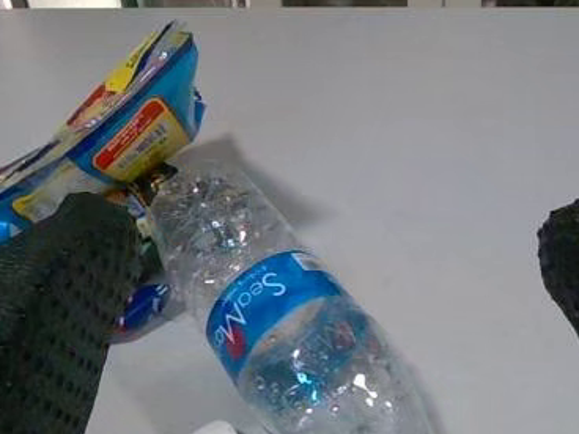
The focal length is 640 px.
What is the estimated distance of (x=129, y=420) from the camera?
8.90 inches

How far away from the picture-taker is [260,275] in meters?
0.214

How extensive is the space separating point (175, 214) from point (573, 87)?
0.278 m

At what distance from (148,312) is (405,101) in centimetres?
22.5

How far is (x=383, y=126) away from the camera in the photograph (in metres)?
0.381

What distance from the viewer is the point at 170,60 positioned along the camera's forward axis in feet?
0.822

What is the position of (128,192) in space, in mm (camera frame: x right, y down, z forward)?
(-74, -11, 284)

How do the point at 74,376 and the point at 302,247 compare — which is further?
the point at 302,247

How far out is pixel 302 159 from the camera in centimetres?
36.2

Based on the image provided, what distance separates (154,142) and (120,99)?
0.107 feet

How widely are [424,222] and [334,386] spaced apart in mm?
131

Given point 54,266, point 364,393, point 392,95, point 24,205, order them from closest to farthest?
1. point 54,266
2. point 364,393
3. point 24,205
4. point 392,95

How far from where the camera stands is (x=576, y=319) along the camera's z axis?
92 millimetres

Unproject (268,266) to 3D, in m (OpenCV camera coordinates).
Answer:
(-0.008, 0.017, 0.216)

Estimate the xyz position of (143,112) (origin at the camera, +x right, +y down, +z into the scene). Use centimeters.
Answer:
(-6.1, -4.4, 25.9)

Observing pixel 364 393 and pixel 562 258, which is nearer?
pixel 562 258

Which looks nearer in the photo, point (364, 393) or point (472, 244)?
point (364, 393)

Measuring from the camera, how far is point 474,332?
0.240 meters

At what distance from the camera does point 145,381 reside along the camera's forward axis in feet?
0.791

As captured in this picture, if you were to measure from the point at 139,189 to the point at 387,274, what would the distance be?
11.8 cm

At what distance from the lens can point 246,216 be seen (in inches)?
9.76

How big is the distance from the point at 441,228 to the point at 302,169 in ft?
0.305

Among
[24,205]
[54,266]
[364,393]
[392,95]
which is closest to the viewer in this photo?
[54,266]
